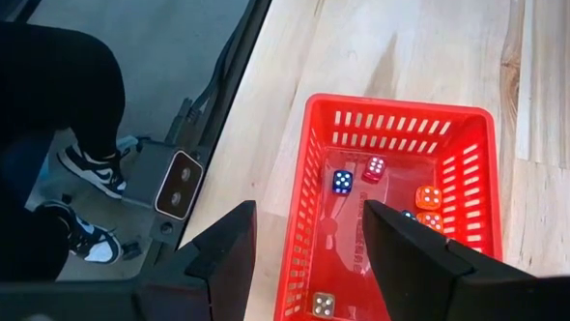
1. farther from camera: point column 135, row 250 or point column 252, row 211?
point column 135, row 250
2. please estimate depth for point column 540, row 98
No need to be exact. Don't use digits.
two hundred forty-nine millimetres
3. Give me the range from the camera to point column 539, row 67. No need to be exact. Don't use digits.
two hundred fifty-eight millimetres
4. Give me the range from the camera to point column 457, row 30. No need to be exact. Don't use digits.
two hundred seventy-seven millimetres
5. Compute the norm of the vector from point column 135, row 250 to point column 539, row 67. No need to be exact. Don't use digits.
one thousand one hundred twenty-eight millimetres
